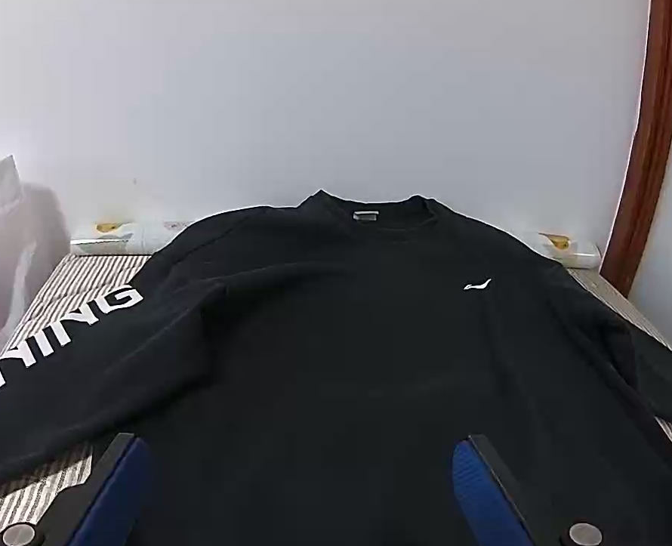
the point at column 86, row 392 camera distance - 14.0 in.
depth of the point at column 588, row 38 - 24.9 in.
the point at column 610, row 399 depth from viewpoint - 16.4 in.
the point at column 177, row 50 camera distance - 22.3 in.
the point at column 659, row 399 vs the point at column 305, row 519 closest - The point at column 305, row 519.
depth of the point at column 553, row 391 - 16.9 in.
point-to-point distance the point at column 86, row 392–the point at column 659, row 399 - 24.5 in.
